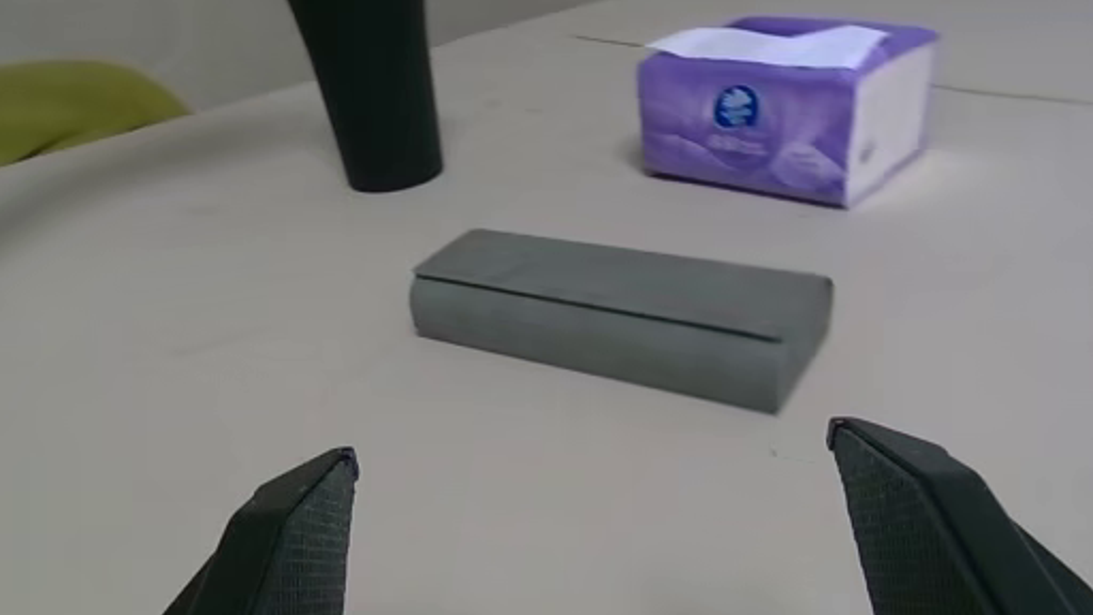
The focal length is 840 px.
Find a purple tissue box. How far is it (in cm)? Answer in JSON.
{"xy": [801, 133], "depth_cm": 39.8}
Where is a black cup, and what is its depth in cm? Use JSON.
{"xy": [359, 7], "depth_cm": 43.9}
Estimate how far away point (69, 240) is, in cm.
50.8
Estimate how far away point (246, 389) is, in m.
0.34
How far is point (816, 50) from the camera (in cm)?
39.4
